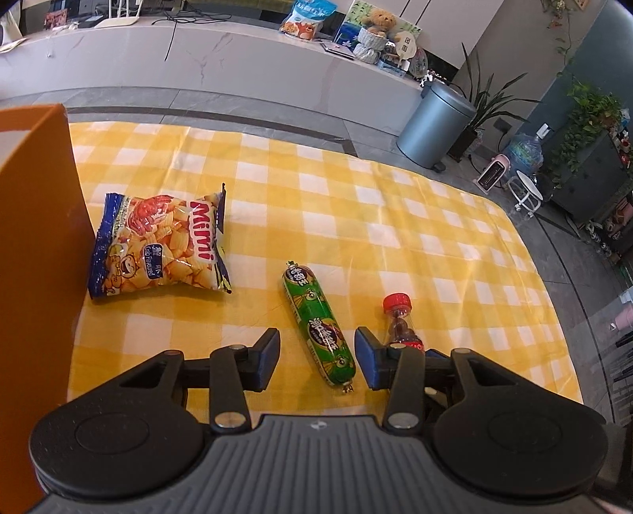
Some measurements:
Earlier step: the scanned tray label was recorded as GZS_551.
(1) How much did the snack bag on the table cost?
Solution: Can't tell from the photo.
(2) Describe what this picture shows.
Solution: A black gripper points toward a table with a checked cloth, holding a snack bag, a green wrapped tube and a small bottle with a red cap.
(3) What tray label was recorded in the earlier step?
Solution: GZS_551
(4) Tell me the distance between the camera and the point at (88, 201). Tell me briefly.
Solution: About 179 mm.
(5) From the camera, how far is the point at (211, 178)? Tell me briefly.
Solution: 237 mm from the camera.
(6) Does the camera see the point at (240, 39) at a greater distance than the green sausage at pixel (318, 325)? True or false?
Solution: true
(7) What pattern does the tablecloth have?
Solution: The tablecloth has a yellow and white checked pattern.
